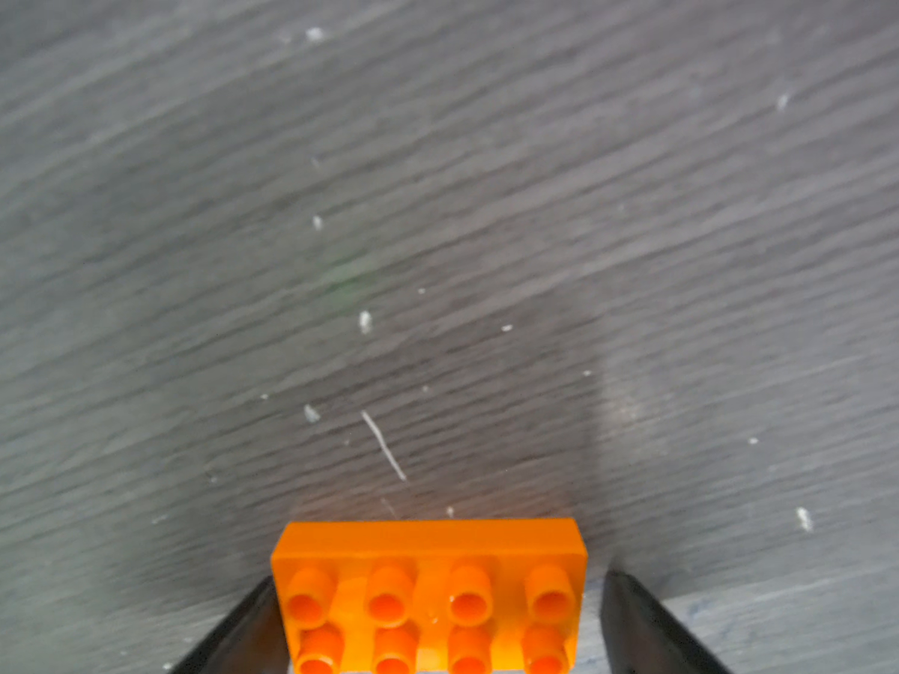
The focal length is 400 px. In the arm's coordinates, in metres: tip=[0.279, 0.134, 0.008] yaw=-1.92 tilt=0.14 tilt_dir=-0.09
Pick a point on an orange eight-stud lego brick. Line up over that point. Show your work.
Orange eight-stud lego brick: at (430, 599)
Going straight down, the gripper lands at: (464, 592)
Error right in the picture ≈ -0.007 m
Error up in the picture ≈ 0.010 m
Picture right, in the arm's axes = (cos(yaw), sin(yaw)) = (cos(-1.92), sin(-1.92)) = (-0.342, -0.940)
Picture up, in the arm's axes = (-sin(yaw), cos(yaw)) = (0.940, -0.342)
Move = error right × picture right + error up × picture up = -0.007 × (-0.342, -0.940) + 0.010 × (0.940, -0.342) = (0.012, 0.003) m
Goal = tip + move = (0.279, 0.134) + (0.012, 0.003) = (0.291, 0.137) m
Length of the move = √(0.012² + 0.003²) = 0.012 m
Lined up to begin with (within 0.02 m)? 0.012 < 0.02, so yes
